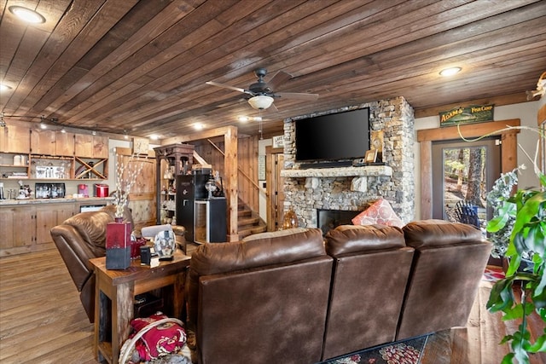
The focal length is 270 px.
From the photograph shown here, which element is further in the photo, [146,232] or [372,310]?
[146,232]

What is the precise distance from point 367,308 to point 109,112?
16.3 feet

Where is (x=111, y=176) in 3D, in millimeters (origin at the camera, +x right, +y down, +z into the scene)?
(-3922, -124, 6582)

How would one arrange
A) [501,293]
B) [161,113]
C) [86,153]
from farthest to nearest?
[86,153] > [161,113] > [501,293]

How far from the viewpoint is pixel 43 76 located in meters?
3.19

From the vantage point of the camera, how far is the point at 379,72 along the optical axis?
10.1ft

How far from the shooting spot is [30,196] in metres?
5.41

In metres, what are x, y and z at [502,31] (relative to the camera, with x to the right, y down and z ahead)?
(1.89, -1.25, 2.24)

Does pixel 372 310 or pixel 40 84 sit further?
pixel 40 84

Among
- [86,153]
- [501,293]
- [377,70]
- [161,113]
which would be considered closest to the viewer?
[501,293]

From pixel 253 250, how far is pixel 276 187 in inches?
198

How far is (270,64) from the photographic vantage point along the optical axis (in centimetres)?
280

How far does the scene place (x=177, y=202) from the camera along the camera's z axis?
6207mm

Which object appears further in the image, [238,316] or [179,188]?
[179,188]

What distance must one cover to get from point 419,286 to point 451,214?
3.05 metres

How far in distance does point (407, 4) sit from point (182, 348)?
2742 mm

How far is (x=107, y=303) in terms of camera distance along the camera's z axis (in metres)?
1.99

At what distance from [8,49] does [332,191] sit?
4397 mm

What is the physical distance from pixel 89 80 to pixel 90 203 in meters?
3.34

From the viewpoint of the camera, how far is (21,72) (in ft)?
10.1

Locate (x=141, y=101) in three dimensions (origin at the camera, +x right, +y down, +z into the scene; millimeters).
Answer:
(-2010, -1223, 4137)

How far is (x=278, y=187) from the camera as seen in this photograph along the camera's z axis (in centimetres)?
659

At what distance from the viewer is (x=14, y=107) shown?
455cm
